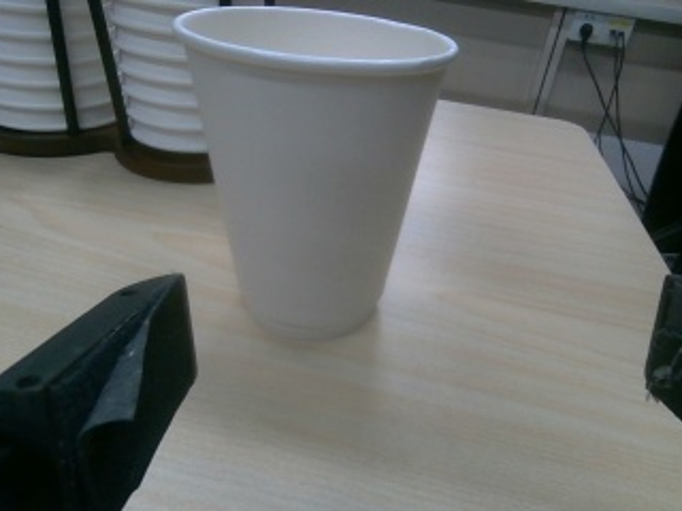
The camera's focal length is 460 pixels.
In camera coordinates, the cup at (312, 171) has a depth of 5.4 inches.
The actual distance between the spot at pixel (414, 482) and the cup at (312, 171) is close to 3.8 inches.
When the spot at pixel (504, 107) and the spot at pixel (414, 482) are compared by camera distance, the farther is the spot at pixel (504, 107).
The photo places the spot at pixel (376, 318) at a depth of 7.8 inches.
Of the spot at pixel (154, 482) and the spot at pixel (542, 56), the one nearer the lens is the spot at pixel (154, 482).
